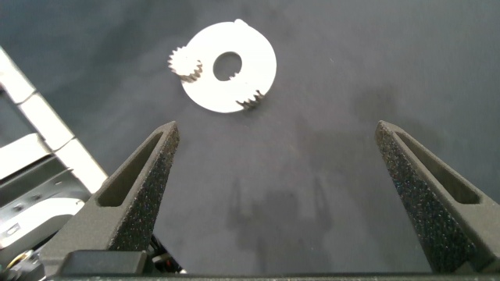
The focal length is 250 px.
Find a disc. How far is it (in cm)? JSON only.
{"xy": [258, 58], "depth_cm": 36.0}
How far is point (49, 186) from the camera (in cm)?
42.1
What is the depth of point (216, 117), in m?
0.36
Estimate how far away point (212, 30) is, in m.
0.38
